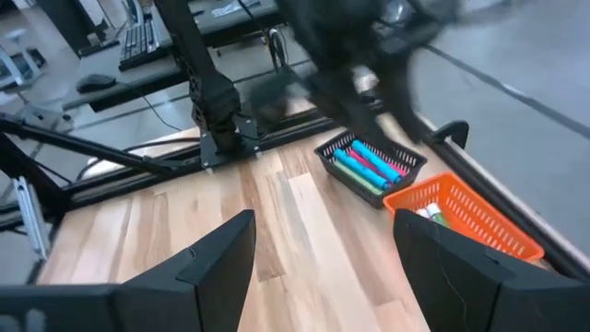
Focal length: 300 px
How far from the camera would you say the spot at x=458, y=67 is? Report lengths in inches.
94 in.

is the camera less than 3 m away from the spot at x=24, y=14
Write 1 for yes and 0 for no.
0

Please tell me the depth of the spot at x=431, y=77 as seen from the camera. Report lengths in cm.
233 cm.

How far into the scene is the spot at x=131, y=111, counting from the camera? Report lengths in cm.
278 cm.

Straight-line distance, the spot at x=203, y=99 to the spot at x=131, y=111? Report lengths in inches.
105 in.

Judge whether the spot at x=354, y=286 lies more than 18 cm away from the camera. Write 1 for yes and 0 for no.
1

